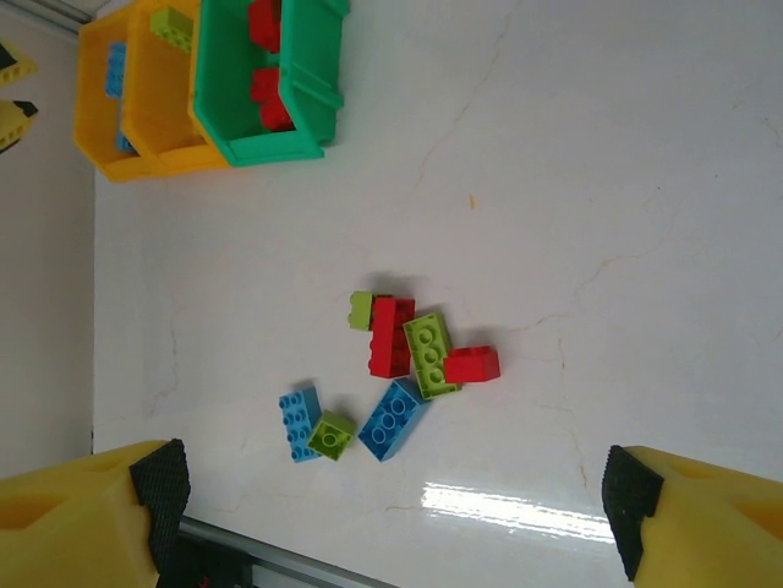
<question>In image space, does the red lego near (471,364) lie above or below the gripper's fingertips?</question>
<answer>In the photo, the red lego near (471,364) is above the gripper's fingertips.</answer>
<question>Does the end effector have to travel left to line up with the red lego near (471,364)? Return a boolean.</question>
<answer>false</answer>
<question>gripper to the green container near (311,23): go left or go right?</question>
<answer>left</answer>
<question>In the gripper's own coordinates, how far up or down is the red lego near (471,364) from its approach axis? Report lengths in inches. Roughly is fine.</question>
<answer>The TCP, moving up or down in gripper coordinates to center on the red lego near (471,364), needs to go 5 inches down.</answer>
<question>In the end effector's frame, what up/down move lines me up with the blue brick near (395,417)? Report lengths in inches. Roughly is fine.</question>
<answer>In the end effector's frame, the vertical correction needed to align with the blue brick near (395,417) is 8 inches down.</answer>
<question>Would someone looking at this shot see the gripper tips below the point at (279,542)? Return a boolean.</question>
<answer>False.</answer>
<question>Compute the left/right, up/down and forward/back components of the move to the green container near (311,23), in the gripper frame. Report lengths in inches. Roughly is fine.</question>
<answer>The gripper should go 3 inches to the left, 4 inches up and 16 inches forward.</answer>
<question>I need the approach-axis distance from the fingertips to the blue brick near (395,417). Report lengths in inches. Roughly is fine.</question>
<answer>About 9 inches along the axis.</answer>
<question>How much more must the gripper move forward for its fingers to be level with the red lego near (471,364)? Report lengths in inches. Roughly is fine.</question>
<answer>9 inches in the pointing direction.</answer>
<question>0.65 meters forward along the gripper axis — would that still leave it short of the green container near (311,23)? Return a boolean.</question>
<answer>false</answer>
